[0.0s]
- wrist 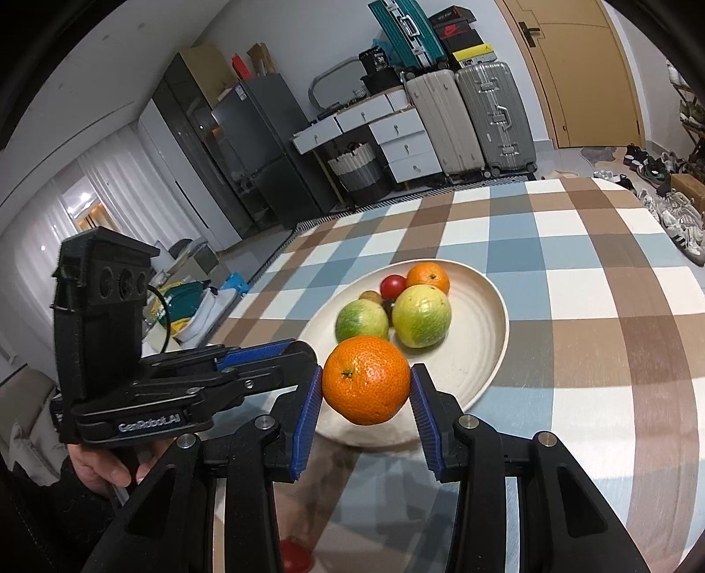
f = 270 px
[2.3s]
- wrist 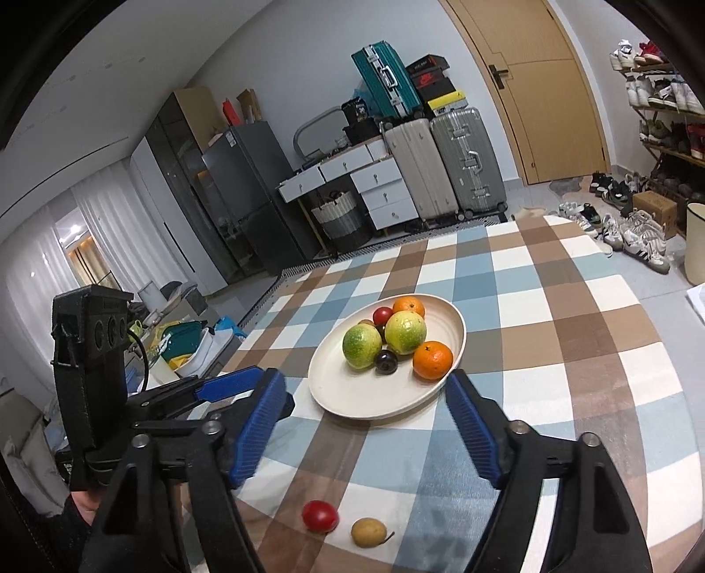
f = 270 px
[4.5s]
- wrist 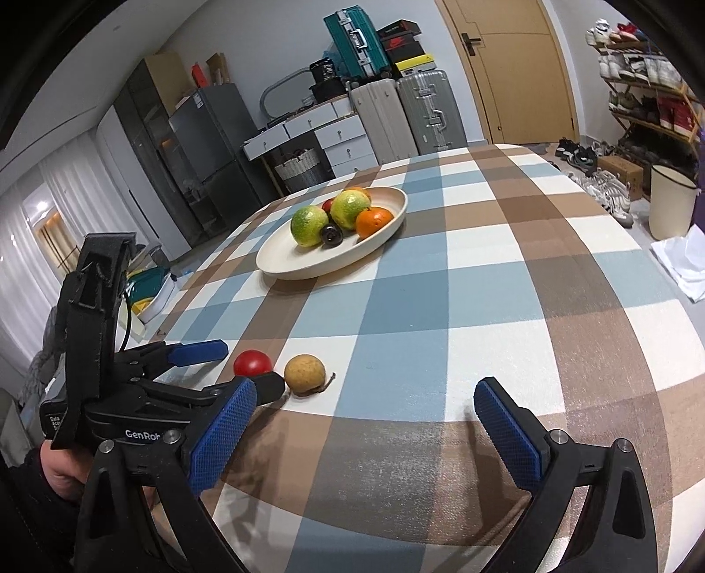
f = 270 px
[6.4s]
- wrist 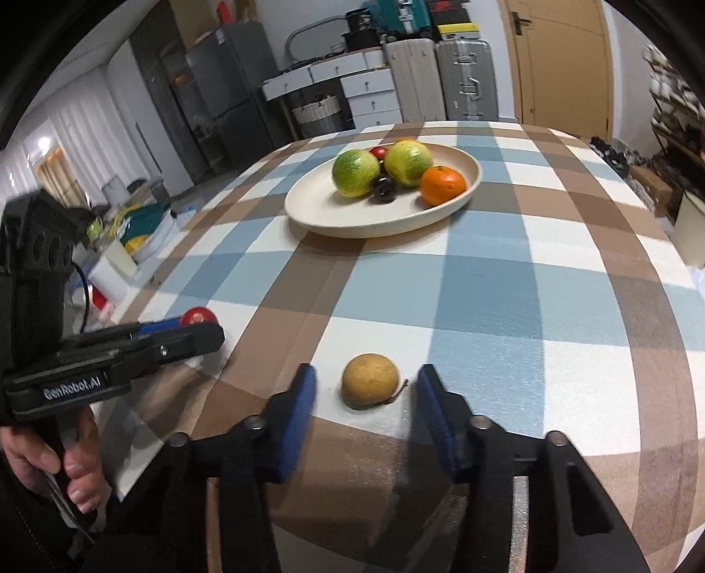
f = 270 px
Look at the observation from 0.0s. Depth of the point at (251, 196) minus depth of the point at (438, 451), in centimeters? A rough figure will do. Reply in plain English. Depth difference is 238 cm.
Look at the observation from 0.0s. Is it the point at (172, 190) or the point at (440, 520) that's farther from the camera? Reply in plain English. The point at (172, 190) sits farther back.
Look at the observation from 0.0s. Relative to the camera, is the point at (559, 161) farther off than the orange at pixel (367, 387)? yes
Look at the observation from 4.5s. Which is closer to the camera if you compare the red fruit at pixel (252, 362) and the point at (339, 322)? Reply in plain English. The nearer one is the red fruit at pixel (252, 362).
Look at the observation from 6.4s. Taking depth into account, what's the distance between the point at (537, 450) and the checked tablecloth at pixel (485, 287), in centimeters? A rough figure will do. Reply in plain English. They're about 11 cm apart.
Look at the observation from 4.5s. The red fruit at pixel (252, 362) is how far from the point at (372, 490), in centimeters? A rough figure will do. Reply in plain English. 12 cm
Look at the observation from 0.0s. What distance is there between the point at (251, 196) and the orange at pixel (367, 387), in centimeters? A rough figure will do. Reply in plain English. That's roughly 286 cm.
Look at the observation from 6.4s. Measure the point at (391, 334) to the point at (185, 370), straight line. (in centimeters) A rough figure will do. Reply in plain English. That's roughly 16 cm.
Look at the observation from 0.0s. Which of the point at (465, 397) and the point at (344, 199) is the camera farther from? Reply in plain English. The point at (344, 199) is further away.
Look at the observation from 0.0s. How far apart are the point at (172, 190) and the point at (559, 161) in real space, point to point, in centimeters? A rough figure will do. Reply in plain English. Just about 412 cm.
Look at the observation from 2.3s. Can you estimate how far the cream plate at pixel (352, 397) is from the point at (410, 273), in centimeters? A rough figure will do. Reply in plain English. The distance is about 27 cm.
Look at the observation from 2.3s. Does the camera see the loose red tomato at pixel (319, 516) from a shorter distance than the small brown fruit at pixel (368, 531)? no
